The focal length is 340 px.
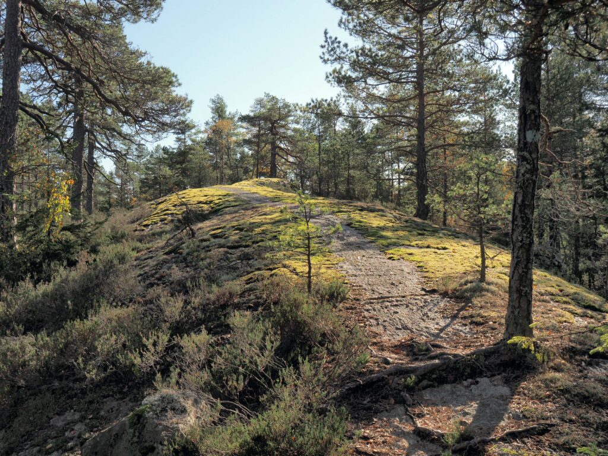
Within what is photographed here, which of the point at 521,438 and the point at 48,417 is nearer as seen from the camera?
the point at 521,438

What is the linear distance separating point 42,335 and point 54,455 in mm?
2449

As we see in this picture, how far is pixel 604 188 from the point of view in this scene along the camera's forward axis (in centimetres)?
1406

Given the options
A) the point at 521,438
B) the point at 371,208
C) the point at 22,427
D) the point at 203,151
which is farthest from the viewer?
the point at 203,151

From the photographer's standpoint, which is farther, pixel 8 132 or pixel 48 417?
pixel 8 132

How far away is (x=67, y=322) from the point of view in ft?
19.3

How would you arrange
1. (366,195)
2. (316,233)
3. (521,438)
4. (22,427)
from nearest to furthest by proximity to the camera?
(521,438), (22,427), (316,233), (366,195)

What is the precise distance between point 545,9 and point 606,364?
4.01 metres

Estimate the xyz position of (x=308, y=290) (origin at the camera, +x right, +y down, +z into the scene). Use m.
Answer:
(0.08, 1.10, 6.11)

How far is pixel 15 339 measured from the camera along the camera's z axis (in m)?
5.82

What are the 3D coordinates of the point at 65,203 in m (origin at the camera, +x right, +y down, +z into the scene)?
(-5.48, -0.56, 7.89)

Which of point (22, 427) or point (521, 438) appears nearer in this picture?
point (521, 438)

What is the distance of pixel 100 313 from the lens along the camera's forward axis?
20.1 ft

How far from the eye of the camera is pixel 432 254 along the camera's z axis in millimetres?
9086

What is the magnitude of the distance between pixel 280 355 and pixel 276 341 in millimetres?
207

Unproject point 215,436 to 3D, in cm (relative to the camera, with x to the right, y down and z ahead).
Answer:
(-83, 195, 323)

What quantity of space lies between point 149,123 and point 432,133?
13.0 meters

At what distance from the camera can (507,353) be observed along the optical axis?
172 inches

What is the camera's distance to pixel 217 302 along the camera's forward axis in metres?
6.22

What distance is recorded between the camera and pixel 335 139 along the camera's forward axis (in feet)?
87.7

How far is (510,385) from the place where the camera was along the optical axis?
3902 millimetres

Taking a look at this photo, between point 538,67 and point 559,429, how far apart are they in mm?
3878

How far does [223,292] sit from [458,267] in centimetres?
532
